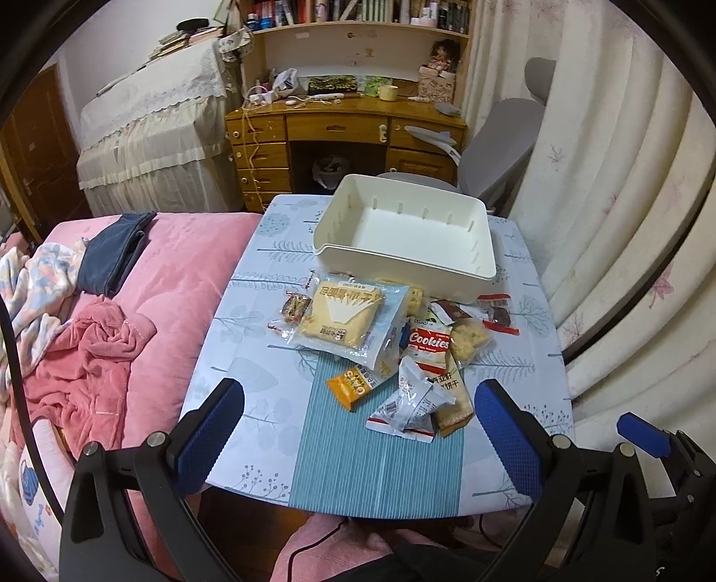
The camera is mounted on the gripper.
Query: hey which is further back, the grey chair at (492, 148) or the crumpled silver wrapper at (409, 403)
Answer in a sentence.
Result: The grey chair is the farther one.
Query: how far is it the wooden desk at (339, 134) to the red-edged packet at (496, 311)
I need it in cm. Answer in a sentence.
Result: The distance is about 109.7 cm.
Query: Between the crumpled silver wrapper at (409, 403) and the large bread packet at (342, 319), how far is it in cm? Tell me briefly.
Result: approx 14.3 cm
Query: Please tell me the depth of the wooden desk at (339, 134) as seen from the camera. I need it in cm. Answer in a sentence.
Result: I'd say 112.3 cm.
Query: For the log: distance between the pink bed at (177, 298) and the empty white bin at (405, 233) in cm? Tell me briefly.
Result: Close to 61.6 cm.
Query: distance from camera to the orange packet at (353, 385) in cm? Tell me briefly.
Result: Estimated at 37.5 cm.
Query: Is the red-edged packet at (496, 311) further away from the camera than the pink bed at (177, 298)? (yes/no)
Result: no
